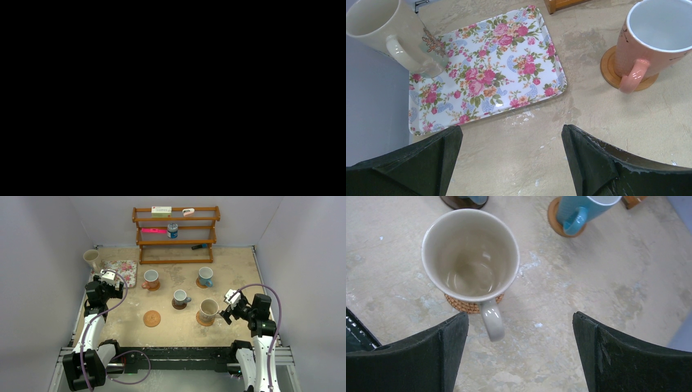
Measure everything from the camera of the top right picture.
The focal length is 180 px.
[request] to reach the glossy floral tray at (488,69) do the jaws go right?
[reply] Nope
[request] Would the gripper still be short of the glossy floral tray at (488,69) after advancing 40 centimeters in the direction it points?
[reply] Nope
